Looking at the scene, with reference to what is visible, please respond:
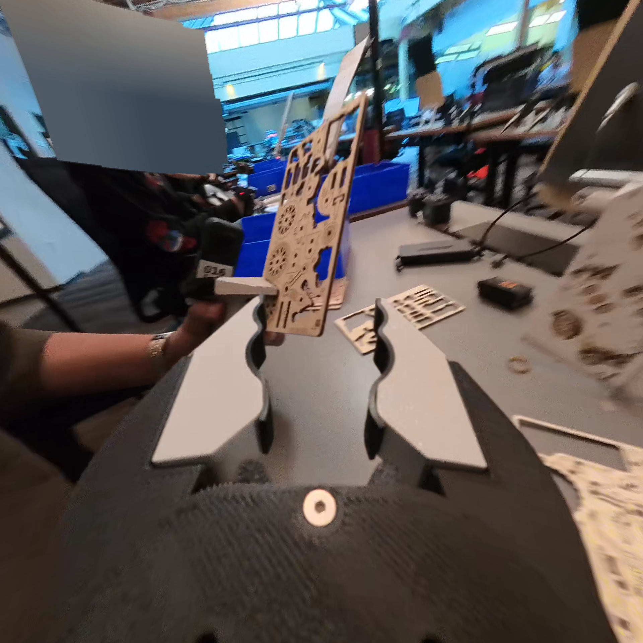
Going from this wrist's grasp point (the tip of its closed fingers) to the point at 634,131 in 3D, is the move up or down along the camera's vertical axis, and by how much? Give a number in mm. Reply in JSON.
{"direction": "up", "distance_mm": 156}

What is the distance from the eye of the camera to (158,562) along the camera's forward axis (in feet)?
0.141

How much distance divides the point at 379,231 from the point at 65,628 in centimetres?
75.0

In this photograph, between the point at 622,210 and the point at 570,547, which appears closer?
the point at 570,547

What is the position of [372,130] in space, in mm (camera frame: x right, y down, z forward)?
(186, -697, 982)

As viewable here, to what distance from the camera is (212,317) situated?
24.6 cm

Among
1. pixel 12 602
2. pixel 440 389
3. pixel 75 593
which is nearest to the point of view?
pixel 75 593

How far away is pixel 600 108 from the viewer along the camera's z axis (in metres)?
0.265

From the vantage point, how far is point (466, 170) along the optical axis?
90.83 inches

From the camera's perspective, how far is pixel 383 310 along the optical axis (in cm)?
11.9

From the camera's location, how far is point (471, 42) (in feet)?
16.296

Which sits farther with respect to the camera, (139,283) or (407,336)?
(139,283)

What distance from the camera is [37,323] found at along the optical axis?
264.8 cm

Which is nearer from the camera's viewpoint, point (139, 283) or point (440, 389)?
point (440, 389)

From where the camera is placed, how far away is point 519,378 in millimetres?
277

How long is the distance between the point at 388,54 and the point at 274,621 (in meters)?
6.803

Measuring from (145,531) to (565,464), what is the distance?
0.276m

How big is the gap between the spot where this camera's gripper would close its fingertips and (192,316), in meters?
0.172

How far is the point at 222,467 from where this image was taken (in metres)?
0.064

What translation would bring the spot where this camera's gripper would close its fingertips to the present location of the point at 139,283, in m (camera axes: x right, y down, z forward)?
(-0.696, -0.132, 0.879)

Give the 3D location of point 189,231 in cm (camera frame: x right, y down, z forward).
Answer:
(-46.4, -31.7, 94.7)

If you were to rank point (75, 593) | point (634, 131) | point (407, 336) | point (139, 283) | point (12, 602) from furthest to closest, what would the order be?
1. point (139, 283)
2. point (634, 131)
3. point (12, 602)
4. point (407, 336)
5. point (75, 593)

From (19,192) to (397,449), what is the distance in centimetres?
493.5

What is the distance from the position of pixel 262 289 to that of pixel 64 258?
4.722m

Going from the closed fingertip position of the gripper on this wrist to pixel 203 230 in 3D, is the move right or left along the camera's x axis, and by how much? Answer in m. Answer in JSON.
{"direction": "left", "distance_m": 0.134}

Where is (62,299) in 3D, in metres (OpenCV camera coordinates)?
(-2.973, -0.252, 3.100)

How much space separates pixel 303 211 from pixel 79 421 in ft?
1.298
